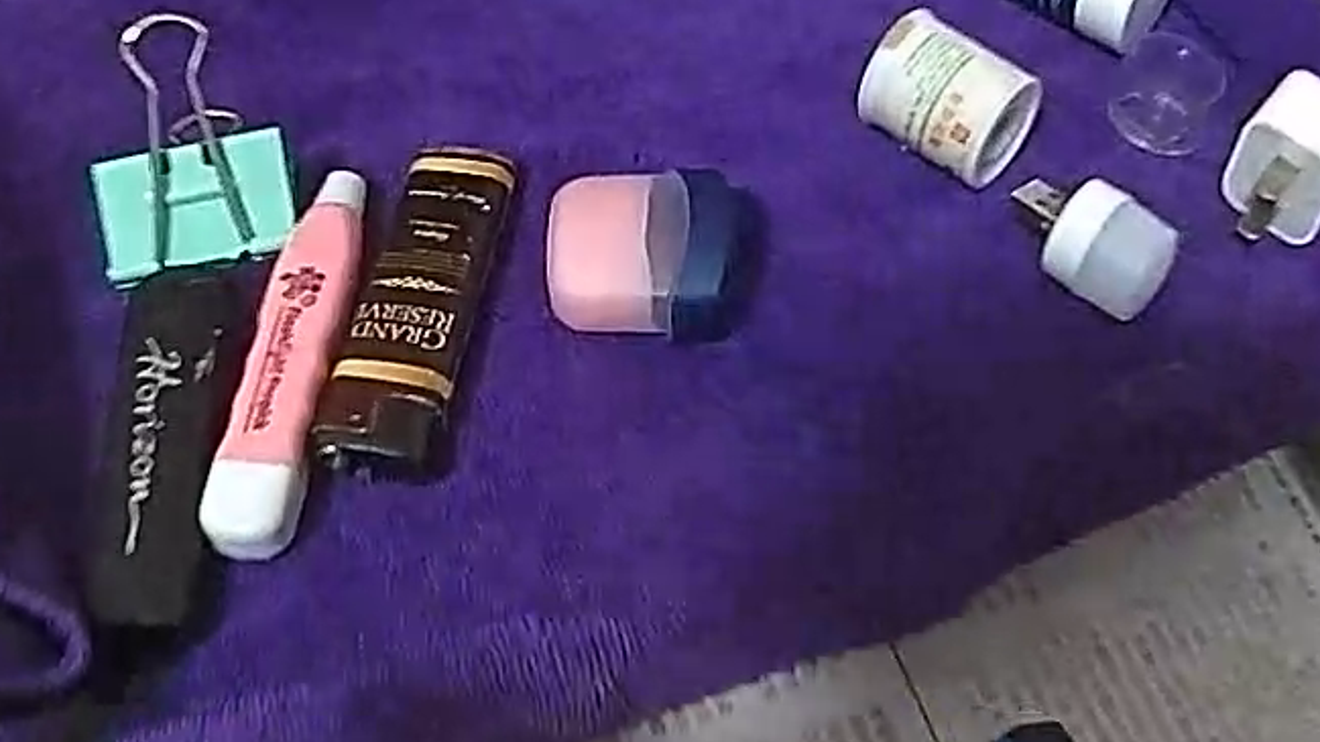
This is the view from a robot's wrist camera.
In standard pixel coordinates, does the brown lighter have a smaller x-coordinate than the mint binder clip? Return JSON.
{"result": "no"}

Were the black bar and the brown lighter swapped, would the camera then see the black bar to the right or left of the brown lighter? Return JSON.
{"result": "right"}

